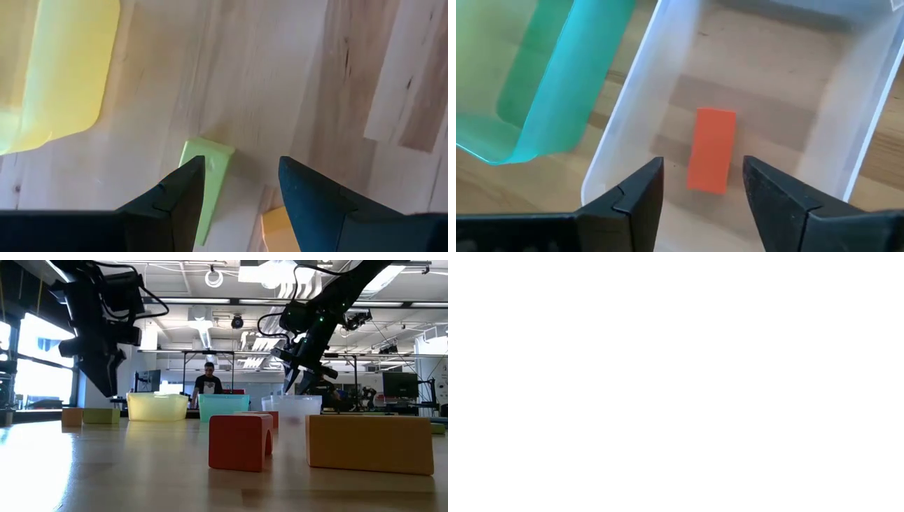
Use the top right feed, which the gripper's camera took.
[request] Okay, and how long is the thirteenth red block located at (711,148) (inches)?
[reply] 2.4 inches, roughly.
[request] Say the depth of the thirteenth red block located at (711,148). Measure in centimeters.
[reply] About 16.9 centimeters from the camera.
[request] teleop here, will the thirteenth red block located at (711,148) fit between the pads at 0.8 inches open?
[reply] Nope.
